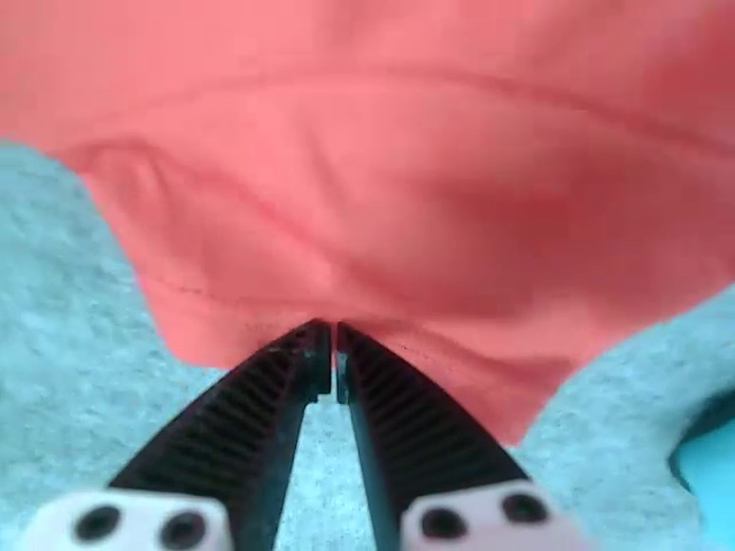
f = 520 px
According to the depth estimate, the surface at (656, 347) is 14 cm from the camera.
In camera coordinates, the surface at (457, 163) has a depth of 10 cm.
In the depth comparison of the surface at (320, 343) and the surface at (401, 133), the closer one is the surface at (401, 133).
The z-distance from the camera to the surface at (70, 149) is 11 cm.
